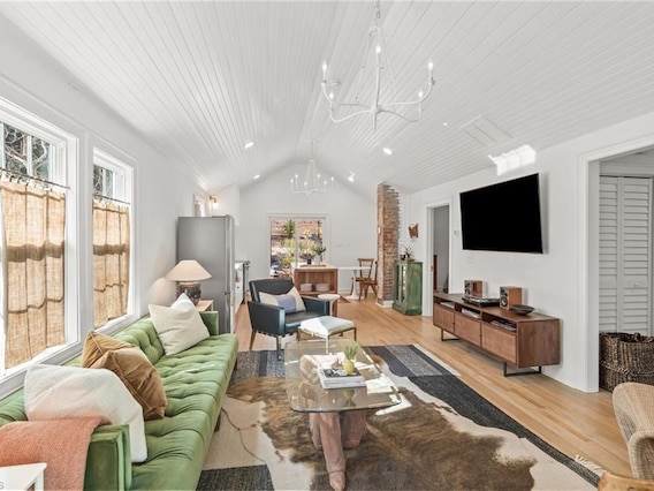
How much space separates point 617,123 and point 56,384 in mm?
3976

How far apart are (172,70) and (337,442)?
8.72 feet

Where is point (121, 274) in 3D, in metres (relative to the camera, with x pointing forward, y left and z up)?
(3.22, 1.83, -0.26)

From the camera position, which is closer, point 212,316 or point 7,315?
point 7,315

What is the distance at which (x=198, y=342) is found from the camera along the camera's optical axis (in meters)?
3.21

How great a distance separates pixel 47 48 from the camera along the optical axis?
1.86 meters

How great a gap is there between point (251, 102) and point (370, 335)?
344 centimetres

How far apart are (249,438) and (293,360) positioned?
2.13ft

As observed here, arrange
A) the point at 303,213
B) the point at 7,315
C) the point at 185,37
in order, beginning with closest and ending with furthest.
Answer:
the point at 7,315 < the point at 185,37 < the point at 303,213

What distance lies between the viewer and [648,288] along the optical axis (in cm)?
376

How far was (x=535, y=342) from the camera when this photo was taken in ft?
11.4

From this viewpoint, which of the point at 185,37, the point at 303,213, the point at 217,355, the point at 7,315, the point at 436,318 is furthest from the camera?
the point at 303,213

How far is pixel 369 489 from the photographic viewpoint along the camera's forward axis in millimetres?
1957

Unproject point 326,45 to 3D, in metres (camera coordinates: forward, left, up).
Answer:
(3.26, 0.01, 1.78)

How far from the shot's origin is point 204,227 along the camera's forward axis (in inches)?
185

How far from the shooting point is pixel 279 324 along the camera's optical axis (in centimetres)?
411

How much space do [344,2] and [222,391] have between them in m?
2.94

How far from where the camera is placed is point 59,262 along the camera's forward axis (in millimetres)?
2290

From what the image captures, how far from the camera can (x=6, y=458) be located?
1.18 metres

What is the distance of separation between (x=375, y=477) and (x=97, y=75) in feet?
9.48

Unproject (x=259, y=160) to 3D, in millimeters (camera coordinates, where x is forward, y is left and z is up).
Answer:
(6796, 1259, 1576)

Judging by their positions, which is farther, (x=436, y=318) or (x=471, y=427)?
(x=436, y=318)

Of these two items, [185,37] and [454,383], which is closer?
[185,37]
